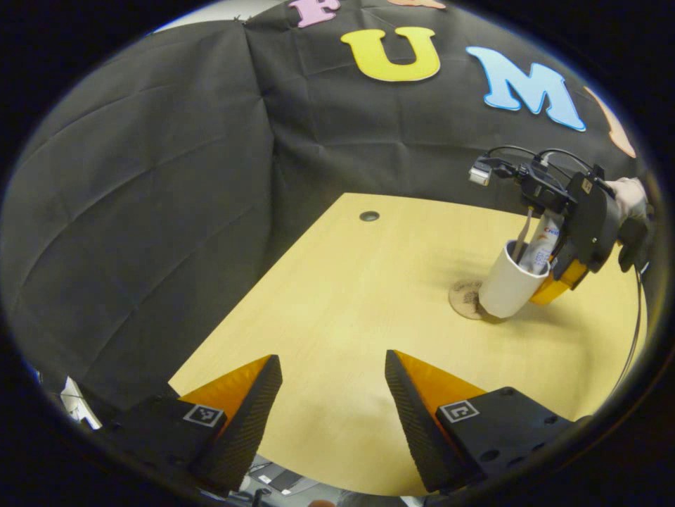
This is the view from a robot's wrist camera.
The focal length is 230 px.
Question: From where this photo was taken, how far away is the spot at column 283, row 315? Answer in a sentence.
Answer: The depth is 42.6 cm.

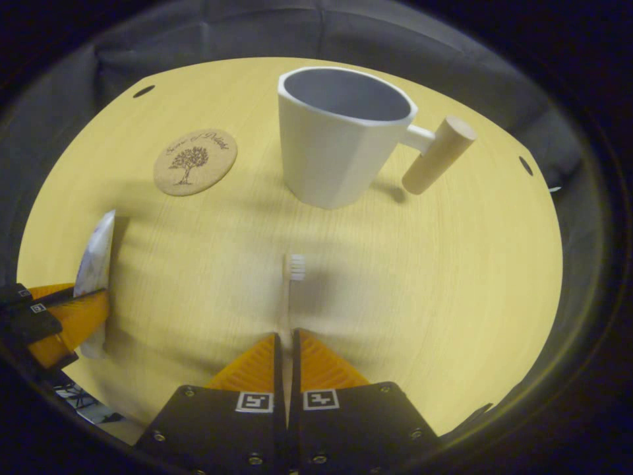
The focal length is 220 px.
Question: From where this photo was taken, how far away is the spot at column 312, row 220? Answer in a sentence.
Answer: The depth is 18.1 cm.

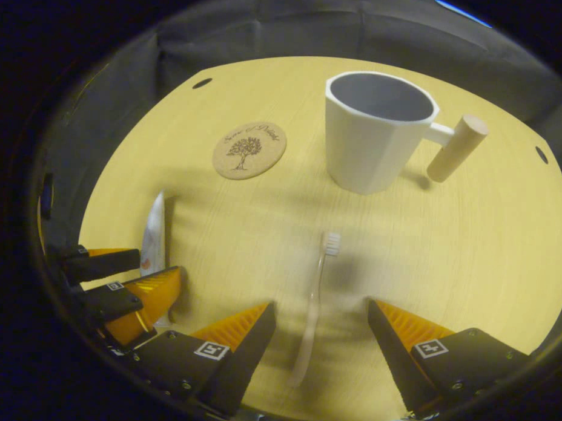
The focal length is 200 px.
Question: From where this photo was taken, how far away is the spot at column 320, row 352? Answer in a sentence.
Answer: The depth is 13.2 cm.

